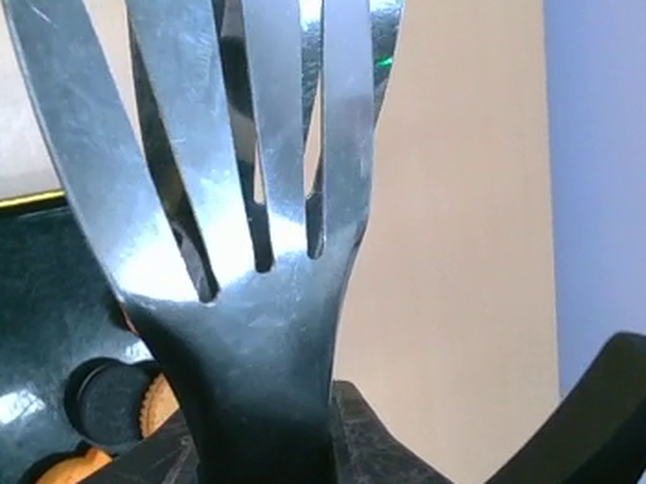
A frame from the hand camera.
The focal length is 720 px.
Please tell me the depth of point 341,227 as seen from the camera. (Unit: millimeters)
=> That's 96 millimeters.
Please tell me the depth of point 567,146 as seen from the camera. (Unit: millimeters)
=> That's 699 millimeters.
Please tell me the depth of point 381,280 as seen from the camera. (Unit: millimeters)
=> That's 547 millimeters.
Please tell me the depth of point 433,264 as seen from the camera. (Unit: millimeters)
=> That's 587 millimeters.
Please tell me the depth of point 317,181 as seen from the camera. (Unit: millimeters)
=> That's 95 millimeters.
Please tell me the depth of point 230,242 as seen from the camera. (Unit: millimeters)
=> That's 88 millimeters.
